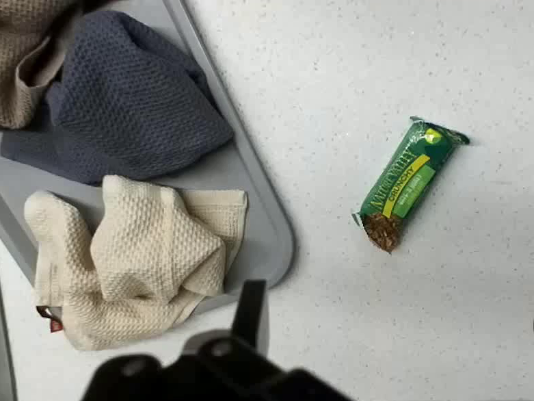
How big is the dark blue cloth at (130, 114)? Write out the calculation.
True size: about 15.6 cm
Edges: (86, 183), (175, 47)
Size in the image = sqrt((175 - 86)^2 + (183 - 47)^2) = 163 px
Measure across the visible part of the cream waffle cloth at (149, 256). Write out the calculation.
True size: about 21.9 cm
Edges: (36, 271), (238, 245)
Size in the image = sqrt((238 - 36)^2 + (271 - 245)^2) = 204 px
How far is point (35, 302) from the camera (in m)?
0.58
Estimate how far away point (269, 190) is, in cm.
47.9
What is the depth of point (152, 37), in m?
0.43
